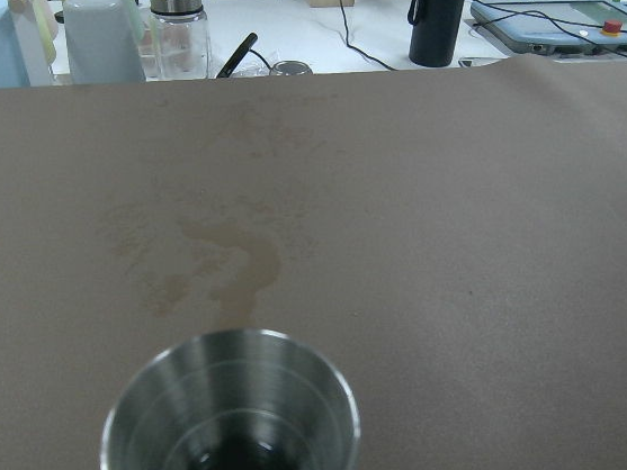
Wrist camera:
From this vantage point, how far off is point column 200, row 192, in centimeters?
Looks like 36.1 cm.

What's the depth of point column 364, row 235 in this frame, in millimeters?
Roughly 332 mm.

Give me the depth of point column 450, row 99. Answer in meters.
Its depth is about 0.496 m.

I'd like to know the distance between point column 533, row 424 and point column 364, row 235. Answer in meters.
Approximately 0.146 m.

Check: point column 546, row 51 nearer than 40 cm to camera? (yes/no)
no

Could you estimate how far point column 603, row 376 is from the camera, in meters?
Close to 0.255 m.

